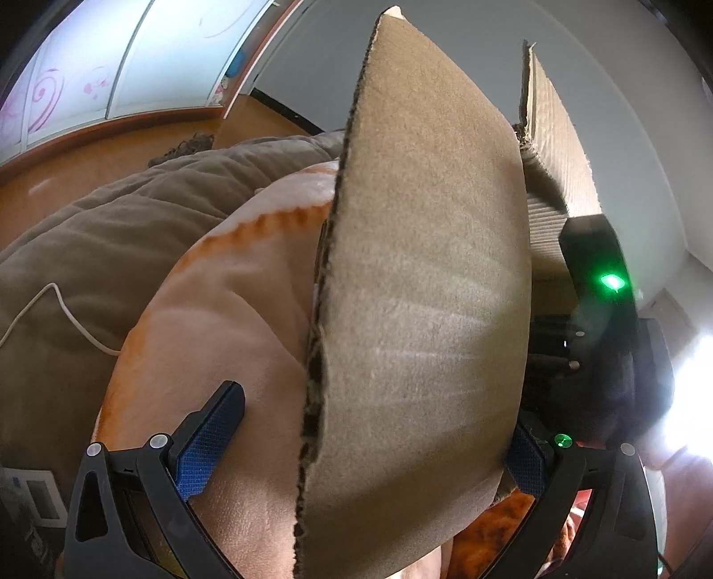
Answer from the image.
<question>Of the spot at pixel [302, 72] and the spot at pixel [177, 480], which sits deeper in the scene? Format: JSON</question>
<answer>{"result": "spot at pixel [302, 72]"}</answer>
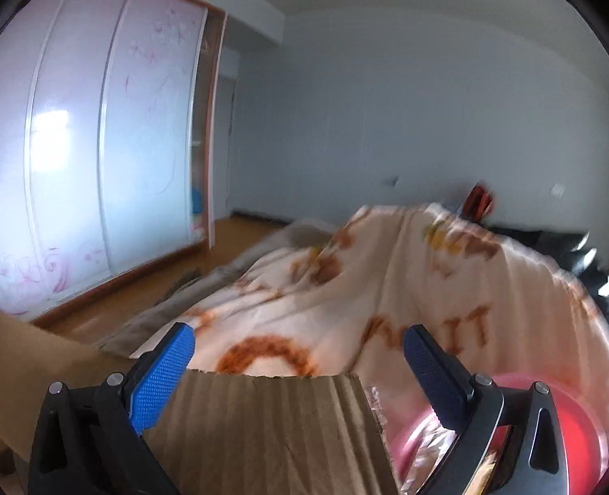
<question>Of the spot at pixel [96, 221] and the spot at pixel [400, 121], which sits deeper in the scene? Format: JSON</question>
<answer>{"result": "spot at pixel [400, 121]"}</answer>
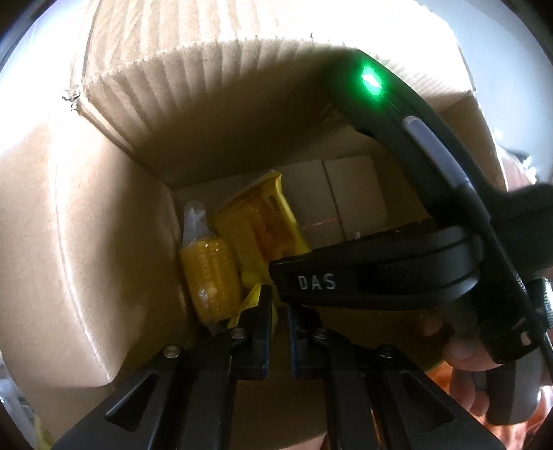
<question>Of the spot at pixel [247, 376] and the spot at pixel [331, 203], which sits deeper in the scene? Format: JSON</question>
<answer>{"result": "spot at pixel [331, 203]"}</answer>
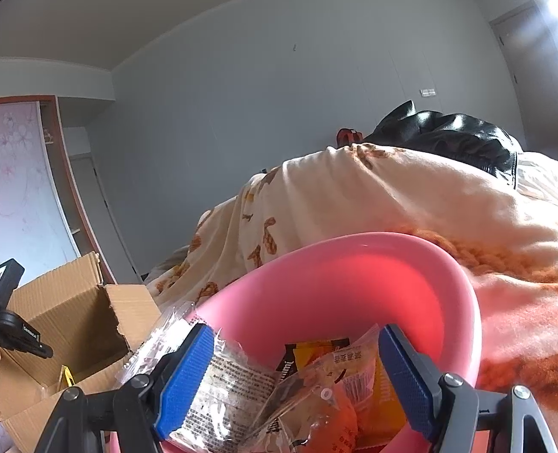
<question>Of the spot at pixel [168, 208] and the spot at pixel [308, 139], which sits deeper in the scene? Format: JSON</question>
<answer>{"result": "spot at pixel [168, 208]"}</answer>
